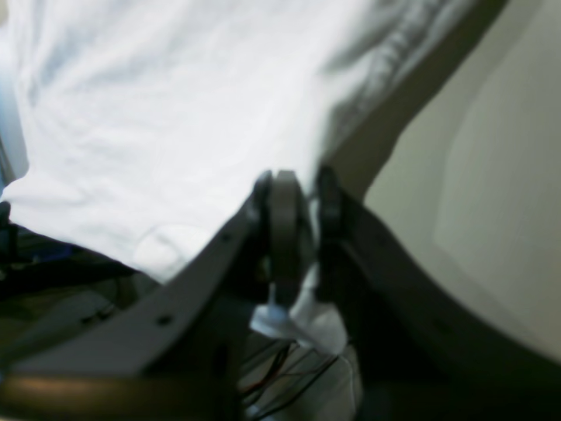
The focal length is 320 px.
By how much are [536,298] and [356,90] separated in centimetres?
9.2

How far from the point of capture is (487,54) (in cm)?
10.0

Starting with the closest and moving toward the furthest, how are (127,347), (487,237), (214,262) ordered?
(127,347) < (214,262) < (487,237)

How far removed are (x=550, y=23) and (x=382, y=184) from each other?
0.071 meters

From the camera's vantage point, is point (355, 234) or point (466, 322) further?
point (355, 234)

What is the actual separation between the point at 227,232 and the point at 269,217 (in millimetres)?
13

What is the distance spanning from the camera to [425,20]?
0.103 metres

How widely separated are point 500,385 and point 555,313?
0.078 meters

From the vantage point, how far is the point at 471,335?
0.053 metres

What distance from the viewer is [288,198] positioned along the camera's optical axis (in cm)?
9.3

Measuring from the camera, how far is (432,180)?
117mm

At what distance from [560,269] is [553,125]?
44mm

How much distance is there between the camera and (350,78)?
4.34 inches

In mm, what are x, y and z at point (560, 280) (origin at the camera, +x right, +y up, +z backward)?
(88, -22, -94)

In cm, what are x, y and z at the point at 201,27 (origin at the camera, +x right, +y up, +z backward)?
(-4.2, 9.8, -17.5)

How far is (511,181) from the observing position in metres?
0.099

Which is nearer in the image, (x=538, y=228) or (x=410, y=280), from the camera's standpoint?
(x=410, y=280)

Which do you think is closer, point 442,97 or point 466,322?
point 466,322

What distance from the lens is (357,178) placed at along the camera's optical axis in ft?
0.433

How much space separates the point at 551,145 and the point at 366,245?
6.7 cm

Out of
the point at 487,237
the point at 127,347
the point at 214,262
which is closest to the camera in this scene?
the point at 127,347

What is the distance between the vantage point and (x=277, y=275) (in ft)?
0.313

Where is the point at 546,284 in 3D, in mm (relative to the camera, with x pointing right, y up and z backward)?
(86, -24, -97)
